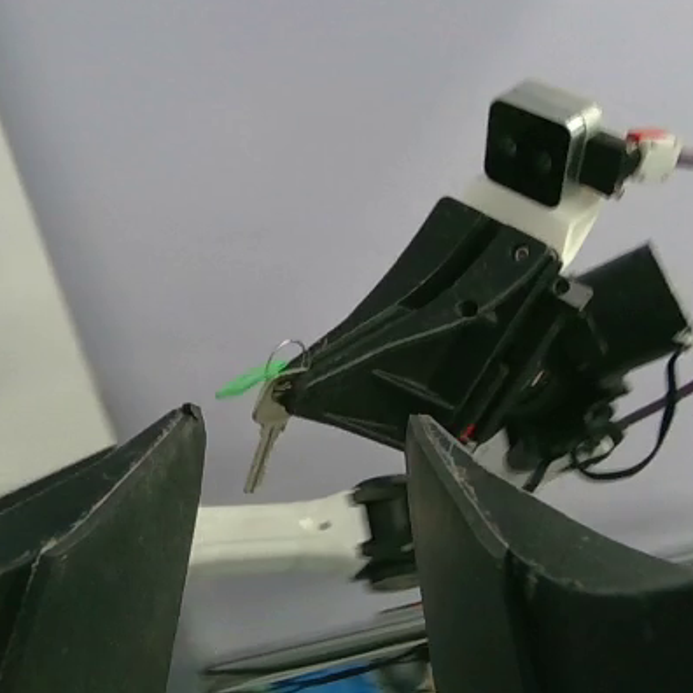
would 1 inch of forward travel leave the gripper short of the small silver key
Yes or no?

yes

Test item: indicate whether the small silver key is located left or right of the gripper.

left

